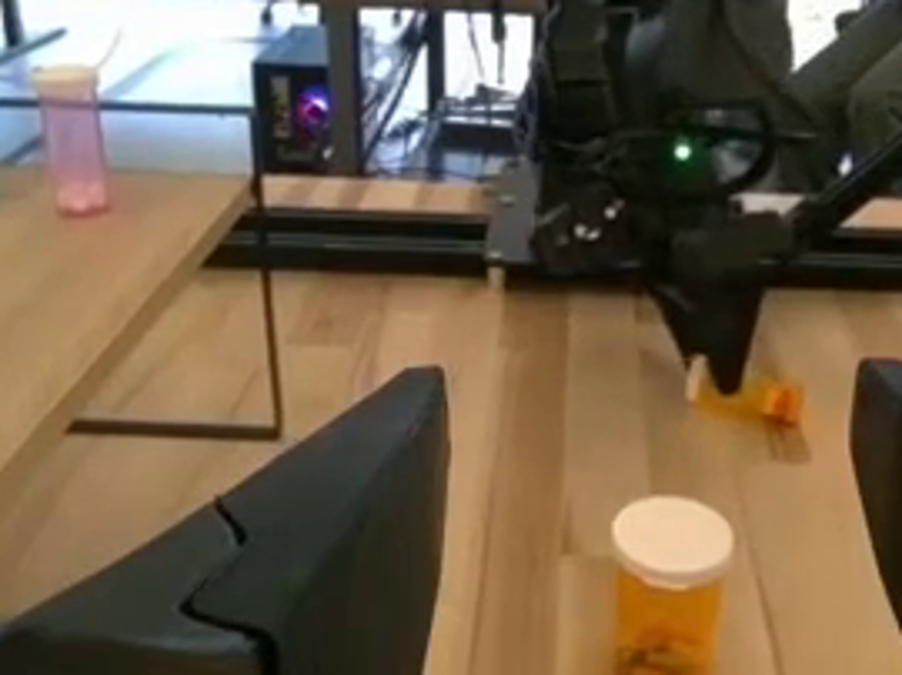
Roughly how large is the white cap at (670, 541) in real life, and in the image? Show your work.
Actual size ≈ 4.5 cm
Endpoints: (613, 541), (733, 541)
Size in pixels = 733 − 613 = 120 px
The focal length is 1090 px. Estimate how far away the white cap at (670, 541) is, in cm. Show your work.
Distance from the camera = focal length × actual size ÷ size in pixels = 1090 × 4.5 ÷ 120 = 40.9 cm
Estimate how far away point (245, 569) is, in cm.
6.5
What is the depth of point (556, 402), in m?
0.628
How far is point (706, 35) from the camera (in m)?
0.534
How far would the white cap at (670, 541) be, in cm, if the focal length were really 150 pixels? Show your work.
Distance from the camera = focal length × actual size ÷ size in pixels = 150 × 4.5 ÷ 120 = 5.6 cm
